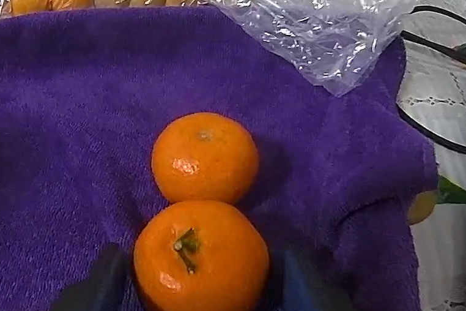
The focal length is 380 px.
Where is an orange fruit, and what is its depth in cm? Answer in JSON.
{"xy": [201, 258], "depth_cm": 10.0}
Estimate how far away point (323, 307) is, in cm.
8.1
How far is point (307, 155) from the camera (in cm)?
15.8
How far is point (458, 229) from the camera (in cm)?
14.2
